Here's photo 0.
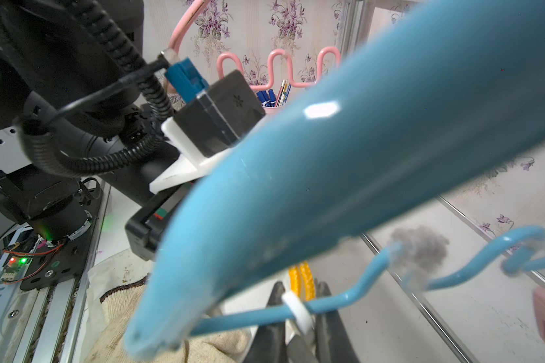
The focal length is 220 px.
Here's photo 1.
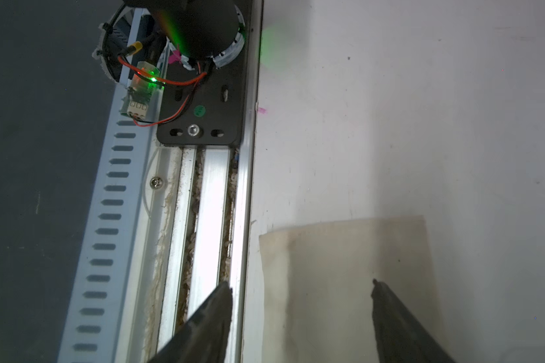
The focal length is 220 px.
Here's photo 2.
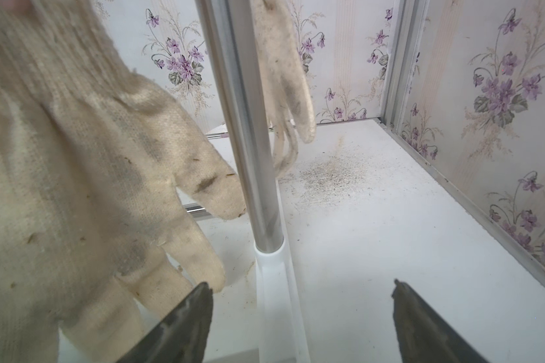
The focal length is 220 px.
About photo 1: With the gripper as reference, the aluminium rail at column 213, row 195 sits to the left.
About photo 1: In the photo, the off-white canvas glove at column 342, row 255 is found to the right of the gripper.
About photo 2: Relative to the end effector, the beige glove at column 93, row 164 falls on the left.
